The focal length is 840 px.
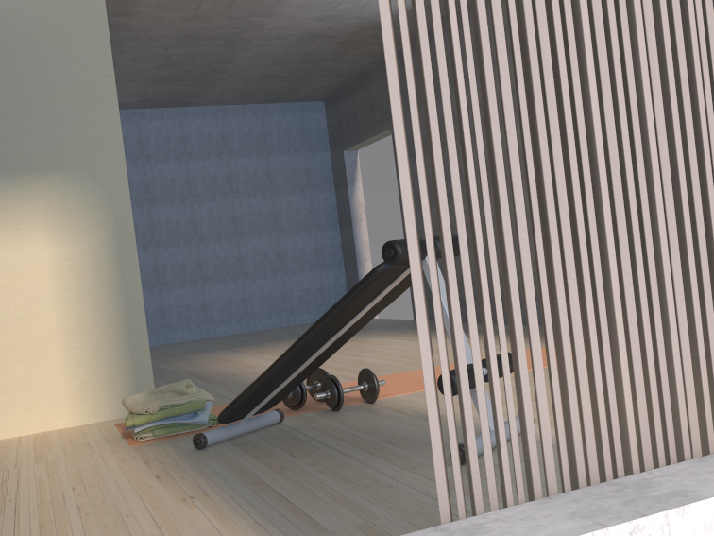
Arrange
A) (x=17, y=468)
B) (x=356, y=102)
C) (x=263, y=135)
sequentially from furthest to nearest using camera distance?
1. (x=263, y=135)
2. (x=356, y=102)
3. (x=17, y=468)

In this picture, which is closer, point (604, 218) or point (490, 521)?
point (490, 521)

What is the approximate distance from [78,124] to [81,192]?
0.37 meters

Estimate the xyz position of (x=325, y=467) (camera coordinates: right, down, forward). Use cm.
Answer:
(-11, 69, 288)

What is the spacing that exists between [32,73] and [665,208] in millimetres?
3831

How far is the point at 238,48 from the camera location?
25.4ft

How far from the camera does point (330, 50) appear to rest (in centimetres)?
821

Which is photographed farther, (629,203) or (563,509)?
(629,203)

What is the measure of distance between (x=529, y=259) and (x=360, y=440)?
196 centimetres

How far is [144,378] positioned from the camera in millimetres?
4624

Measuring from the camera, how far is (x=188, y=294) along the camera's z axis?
9.97 meters

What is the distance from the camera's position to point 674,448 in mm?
1520

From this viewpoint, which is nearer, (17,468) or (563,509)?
(563,509)

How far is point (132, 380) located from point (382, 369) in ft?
5.06

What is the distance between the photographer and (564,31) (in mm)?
1500

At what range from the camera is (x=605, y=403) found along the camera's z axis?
4.96ft

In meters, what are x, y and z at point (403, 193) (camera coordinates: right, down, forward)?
(0.08, -0.12, 1.34)

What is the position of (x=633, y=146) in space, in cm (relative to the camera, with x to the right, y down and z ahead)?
(51, -22, 153)

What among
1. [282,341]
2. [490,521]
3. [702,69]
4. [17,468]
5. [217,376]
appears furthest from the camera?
[282,341]

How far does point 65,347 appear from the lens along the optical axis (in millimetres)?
4482

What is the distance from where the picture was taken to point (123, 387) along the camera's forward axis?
4582 millimetres

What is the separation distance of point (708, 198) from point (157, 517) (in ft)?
5.93

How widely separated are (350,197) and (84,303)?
6.02 meters
